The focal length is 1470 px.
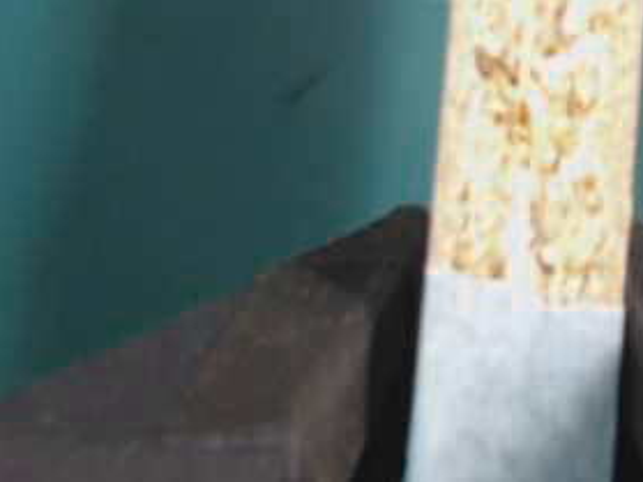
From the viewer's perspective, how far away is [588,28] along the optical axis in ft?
0.334

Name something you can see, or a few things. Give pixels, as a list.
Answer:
- blue tape band (519, 411)

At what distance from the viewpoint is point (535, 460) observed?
10.2cm

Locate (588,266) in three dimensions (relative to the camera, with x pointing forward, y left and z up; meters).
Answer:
(0.102, -0.019, -0.002)

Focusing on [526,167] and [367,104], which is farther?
[367,104]

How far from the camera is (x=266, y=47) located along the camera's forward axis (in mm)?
212

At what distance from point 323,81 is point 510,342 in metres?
0.111

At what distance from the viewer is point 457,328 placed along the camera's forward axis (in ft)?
0.338

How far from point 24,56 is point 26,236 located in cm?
2.7

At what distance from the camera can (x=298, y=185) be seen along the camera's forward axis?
0.209 meters

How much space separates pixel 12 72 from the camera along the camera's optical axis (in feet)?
0.729

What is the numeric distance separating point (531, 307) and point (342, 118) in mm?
108

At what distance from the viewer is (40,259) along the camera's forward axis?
0.219m

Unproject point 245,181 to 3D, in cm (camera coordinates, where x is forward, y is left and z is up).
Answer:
(21.1, 1.1, 0.9)

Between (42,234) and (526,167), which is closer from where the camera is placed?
(526,167)

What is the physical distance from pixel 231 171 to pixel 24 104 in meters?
0.034

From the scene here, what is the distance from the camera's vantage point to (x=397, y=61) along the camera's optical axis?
0.206 metres
